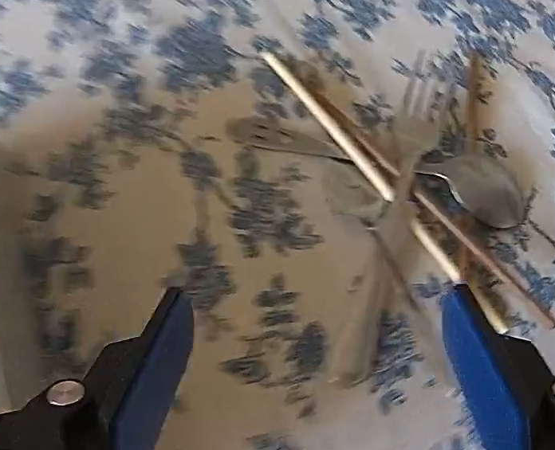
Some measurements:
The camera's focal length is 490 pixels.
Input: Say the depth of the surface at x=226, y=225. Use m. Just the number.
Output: 0.231
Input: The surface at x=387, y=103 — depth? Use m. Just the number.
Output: 0.269
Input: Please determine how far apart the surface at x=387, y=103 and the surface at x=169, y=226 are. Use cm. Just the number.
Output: 14.0
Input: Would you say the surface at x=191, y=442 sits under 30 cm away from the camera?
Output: Yes.
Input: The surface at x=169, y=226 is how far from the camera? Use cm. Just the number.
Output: 22.9
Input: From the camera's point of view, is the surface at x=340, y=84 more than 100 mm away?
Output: Yes.
